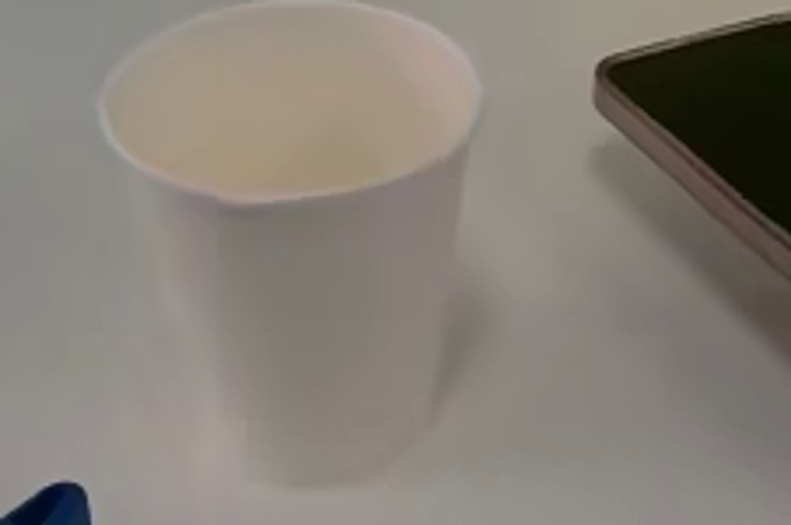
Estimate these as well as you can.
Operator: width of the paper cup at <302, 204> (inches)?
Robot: 2.3
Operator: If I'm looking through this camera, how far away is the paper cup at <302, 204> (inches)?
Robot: 9.3
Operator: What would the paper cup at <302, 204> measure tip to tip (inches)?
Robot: 3.8
